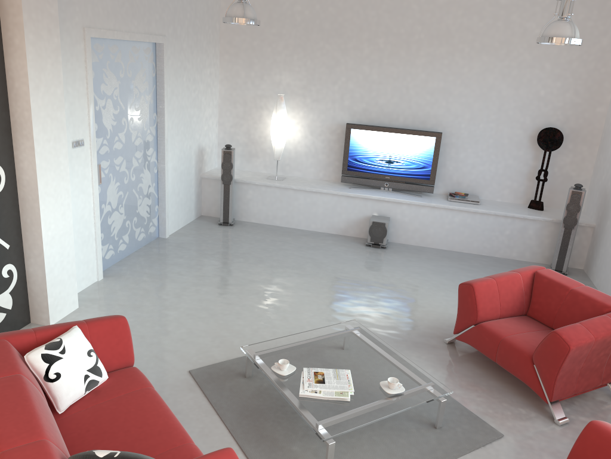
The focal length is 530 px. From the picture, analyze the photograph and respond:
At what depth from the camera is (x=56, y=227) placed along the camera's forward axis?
462cm

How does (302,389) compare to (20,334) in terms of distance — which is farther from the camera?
(302,389)

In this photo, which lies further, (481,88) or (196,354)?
(481,88)

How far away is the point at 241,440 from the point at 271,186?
4.70 meters

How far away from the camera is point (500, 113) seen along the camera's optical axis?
24.1 feet

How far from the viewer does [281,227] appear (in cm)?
790

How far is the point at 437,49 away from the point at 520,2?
1.16 m

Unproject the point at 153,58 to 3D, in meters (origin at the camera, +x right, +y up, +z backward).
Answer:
(-1.83, 2.04, -6.34)

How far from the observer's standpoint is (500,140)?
743 cm

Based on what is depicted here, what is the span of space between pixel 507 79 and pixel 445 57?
889 mm

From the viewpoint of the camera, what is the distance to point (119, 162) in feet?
19.5

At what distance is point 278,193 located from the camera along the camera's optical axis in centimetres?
780

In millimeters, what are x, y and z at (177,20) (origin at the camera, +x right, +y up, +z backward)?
(-1599, 2612, -6610)

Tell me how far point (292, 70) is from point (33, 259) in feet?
15.4

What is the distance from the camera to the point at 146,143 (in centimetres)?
646

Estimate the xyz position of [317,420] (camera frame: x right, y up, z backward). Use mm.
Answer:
(73, -1192, -3307)

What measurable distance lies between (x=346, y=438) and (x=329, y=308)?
1.97 metres

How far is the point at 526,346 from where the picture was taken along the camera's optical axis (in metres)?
4.18

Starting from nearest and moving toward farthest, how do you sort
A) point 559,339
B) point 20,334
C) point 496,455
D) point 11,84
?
1. point 20,334
2. point 496,455
3. point 559,339
4. point 11,84

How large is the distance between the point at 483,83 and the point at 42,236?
19.1 feet

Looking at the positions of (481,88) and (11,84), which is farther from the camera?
(481,88)

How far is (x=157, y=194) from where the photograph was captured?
22.7ft

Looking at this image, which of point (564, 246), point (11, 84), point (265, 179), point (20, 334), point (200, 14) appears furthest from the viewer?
point (265, 179)
